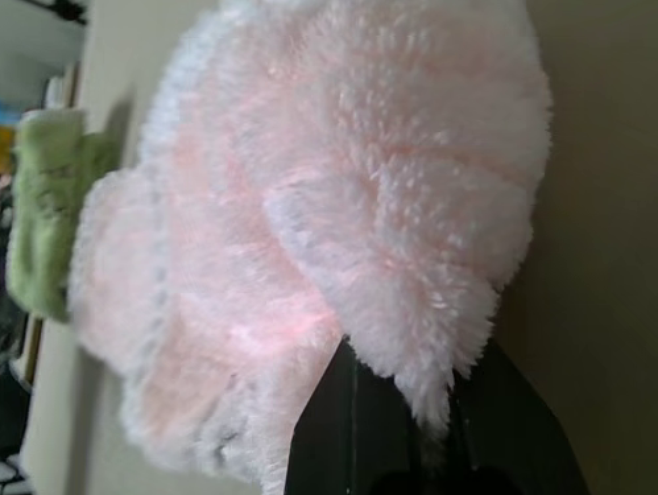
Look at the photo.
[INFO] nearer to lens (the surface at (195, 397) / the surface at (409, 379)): the surface at (409, 379)
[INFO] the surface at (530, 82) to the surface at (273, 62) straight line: 1.7 in
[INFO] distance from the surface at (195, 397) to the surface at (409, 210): 3.5 in
